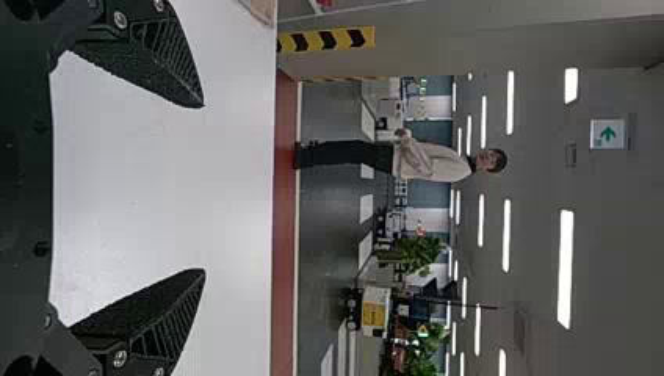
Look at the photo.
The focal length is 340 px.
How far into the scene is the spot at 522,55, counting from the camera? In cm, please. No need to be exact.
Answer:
232 cm or so.
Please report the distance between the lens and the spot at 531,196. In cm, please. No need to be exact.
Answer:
Somewhere near 493 cm.
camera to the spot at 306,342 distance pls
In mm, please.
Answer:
I'd estimate 3604 mm.
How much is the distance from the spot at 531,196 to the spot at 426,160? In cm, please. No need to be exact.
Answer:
It comes to 287 cm.
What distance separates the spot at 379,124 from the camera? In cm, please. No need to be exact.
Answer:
883 cm, roughly.
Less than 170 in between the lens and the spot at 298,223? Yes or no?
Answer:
Yes.
